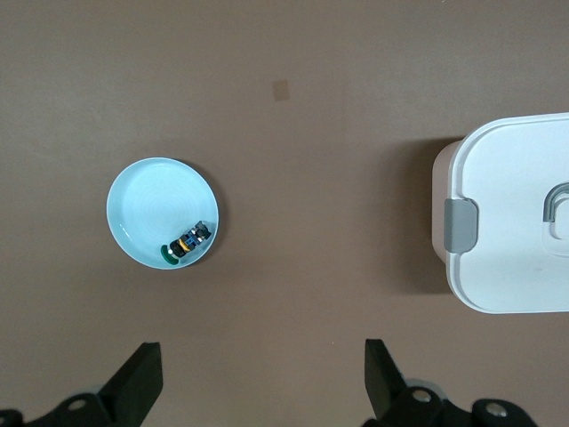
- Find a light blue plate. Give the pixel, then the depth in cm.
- column 152, row 200, 57 centimeters
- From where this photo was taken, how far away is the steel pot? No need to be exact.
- I can't tell, because I don't see any steel pot.
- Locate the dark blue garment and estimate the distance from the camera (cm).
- I don't see a dark blue garment.
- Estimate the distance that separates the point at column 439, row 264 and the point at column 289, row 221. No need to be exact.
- That's roughly 26 centimeters.
